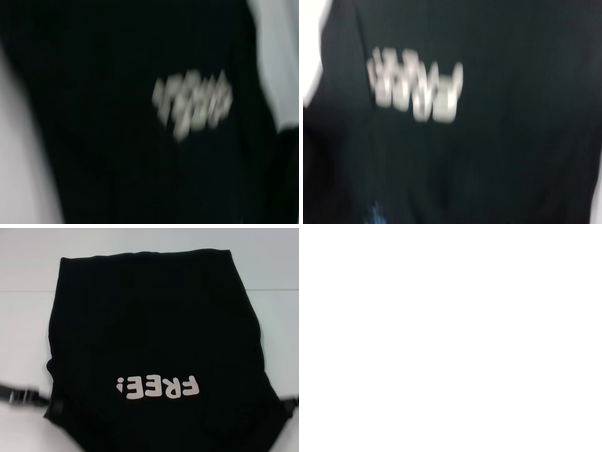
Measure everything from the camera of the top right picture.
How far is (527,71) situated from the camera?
0.844ft

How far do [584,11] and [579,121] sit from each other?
0.09 meters

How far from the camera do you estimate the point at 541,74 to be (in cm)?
25.1

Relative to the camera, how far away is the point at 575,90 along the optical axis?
0.24 m

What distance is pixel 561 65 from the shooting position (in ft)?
0.80

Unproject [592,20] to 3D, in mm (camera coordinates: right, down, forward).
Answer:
(113, -76, 235)

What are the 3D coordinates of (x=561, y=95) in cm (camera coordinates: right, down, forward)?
(9.0, -1.5, 24.1)

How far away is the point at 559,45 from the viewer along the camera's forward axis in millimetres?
247

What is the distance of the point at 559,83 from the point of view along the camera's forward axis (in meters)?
0.24

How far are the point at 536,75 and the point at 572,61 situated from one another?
3.2 centimetres

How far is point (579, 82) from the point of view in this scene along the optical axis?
23.5cm

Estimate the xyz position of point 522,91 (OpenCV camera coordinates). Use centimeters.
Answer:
(6.0, -1.9, 25.7)

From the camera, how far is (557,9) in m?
0.25

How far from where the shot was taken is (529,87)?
0.835 feet
